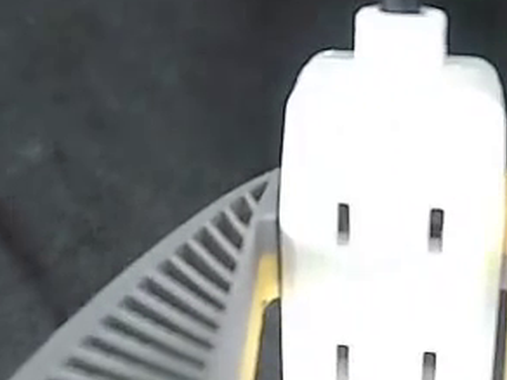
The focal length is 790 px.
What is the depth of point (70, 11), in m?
0.120
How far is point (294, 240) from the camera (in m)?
0.104
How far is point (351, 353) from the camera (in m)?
0.108
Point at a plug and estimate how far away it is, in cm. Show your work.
Pixel: (395, 158)
Endpoints: (279, 208), (505, 216)
Size in the image = sqrt((505 - 279)**2 + (216 - 208)**2) = 226 px
True size ~ 2.9 cm
Depth = focal length * true size / size in the image = 790 * 2.9 / 226 = 10.1 cm
